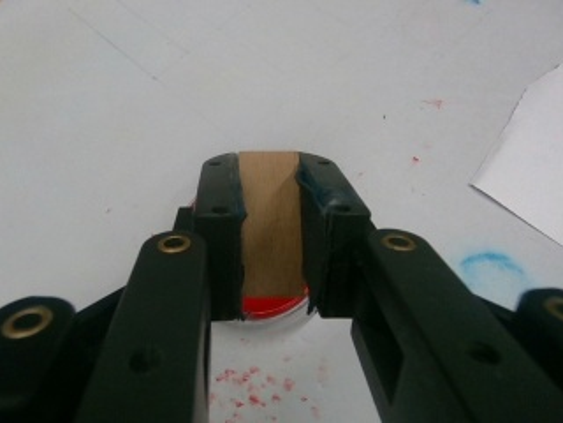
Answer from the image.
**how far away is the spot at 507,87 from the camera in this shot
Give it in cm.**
25.0 cm

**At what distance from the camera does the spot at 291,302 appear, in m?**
0.180 m

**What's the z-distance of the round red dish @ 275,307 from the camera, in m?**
0.179 m

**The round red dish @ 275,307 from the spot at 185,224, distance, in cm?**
9.9 cm

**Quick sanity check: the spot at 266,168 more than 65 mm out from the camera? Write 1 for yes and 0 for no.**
1

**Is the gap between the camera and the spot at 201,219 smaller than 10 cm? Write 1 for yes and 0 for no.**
1

